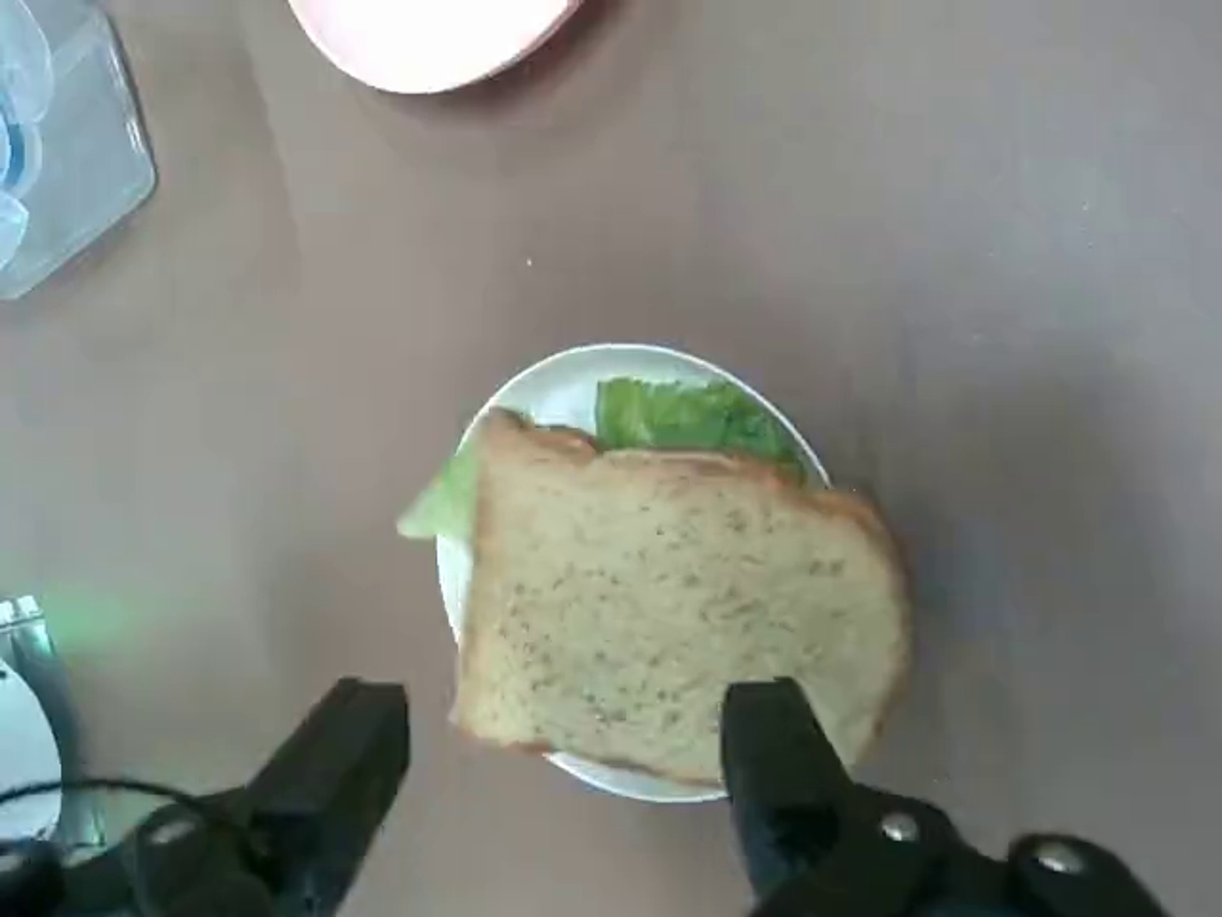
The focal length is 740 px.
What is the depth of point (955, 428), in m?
0.25
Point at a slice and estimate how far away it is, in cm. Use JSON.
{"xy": [642, 581], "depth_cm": 23.1}
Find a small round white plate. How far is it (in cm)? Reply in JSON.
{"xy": [41, 763], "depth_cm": 55.3}
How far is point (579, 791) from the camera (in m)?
0.34
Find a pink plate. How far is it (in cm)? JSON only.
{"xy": [401, 46], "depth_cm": 32.0}
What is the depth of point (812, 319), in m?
0.27
